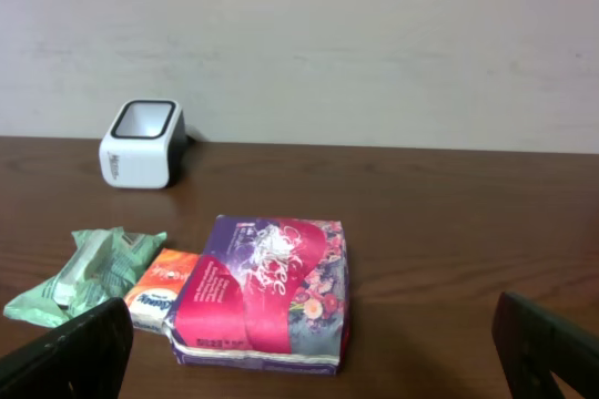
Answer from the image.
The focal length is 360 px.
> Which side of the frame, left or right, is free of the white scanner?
right
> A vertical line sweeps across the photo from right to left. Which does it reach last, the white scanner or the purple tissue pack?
the white scanner
